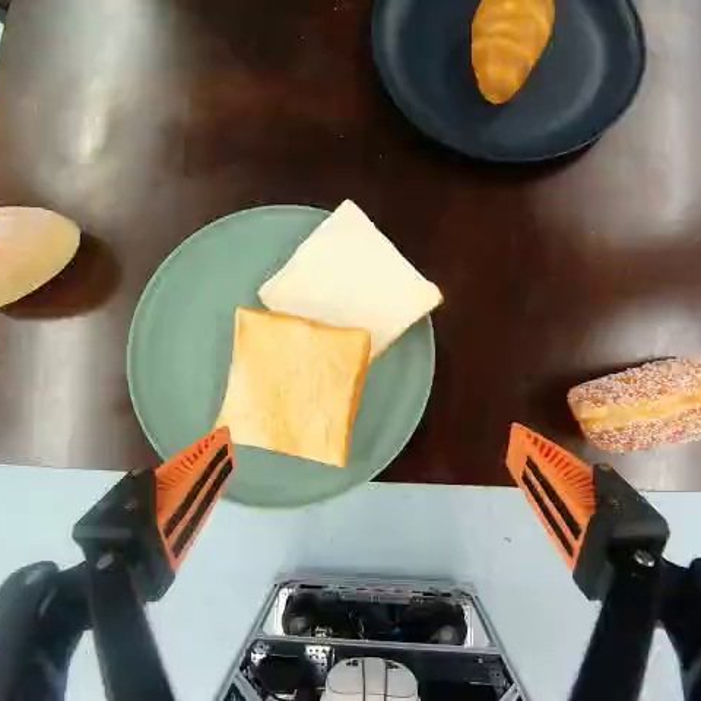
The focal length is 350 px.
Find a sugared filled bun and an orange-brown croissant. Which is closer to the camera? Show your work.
Sugared filled bun: at (663, 402), depth ≈ 24.8 cm
Orange-brown croissant: at (510, 44), depth ≈ 28.3 cm
Compare the depths: 24.8 < 28.3
Answer: sugared filled bun
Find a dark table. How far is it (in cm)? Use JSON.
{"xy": [285, 146], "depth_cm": 32.5}
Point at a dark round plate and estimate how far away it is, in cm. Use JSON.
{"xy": [437, 119], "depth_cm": 31.5}
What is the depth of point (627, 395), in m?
0.26
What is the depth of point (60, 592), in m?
0.10
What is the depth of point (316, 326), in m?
0.26
